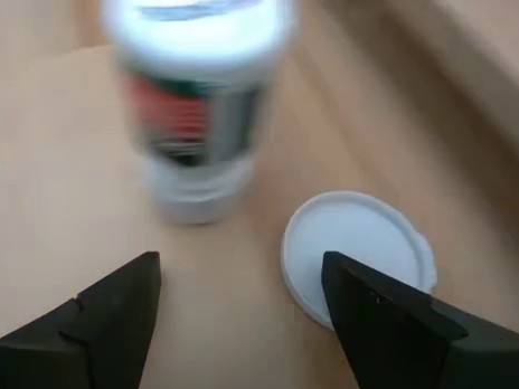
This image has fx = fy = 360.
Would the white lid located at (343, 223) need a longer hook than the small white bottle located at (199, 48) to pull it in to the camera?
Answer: yes
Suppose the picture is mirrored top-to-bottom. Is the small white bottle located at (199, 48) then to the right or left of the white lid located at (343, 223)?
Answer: left
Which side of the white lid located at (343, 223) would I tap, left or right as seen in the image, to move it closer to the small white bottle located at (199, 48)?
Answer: right
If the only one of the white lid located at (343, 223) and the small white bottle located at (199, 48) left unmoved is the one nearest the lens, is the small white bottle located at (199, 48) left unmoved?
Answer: yes
